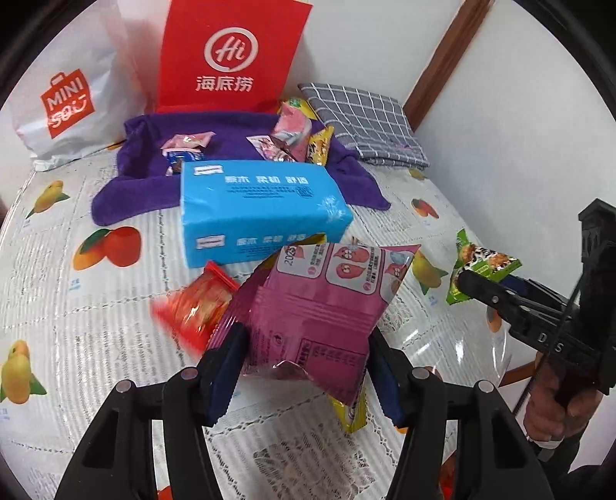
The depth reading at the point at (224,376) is 2.9 inches.
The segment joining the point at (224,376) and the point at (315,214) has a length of 6.1 inches.
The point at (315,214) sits 7.9 inches from the camera.
